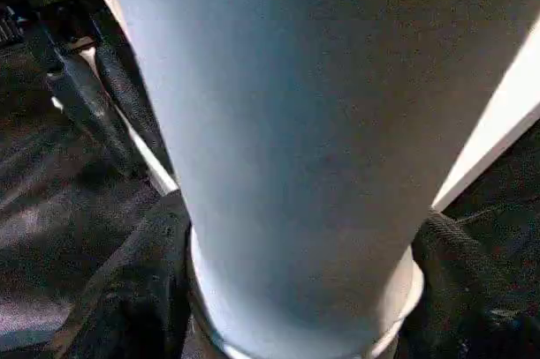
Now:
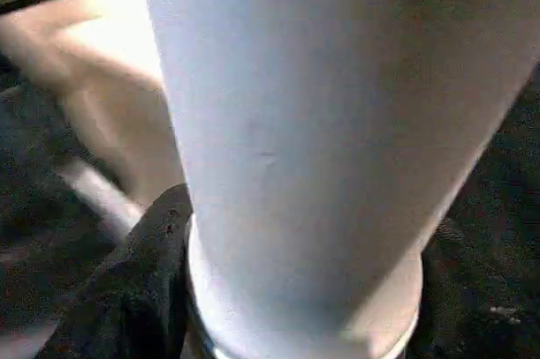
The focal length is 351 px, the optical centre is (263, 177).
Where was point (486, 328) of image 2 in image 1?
on the gripper
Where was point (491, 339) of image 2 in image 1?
on the gripper
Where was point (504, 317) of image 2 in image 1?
on the gripper
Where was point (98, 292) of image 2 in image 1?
on the gripper
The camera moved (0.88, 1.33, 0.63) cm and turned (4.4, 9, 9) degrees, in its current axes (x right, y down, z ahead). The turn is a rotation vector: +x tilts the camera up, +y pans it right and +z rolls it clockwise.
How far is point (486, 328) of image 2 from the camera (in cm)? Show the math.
In image 1: it moves with the camera, so can't triangulate
Depth ≈ 6.3 cm
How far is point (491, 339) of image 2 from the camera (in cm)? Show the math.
In image 1: it moves with the camera, so can't triangulate
Depth ≈ 6.2 cm
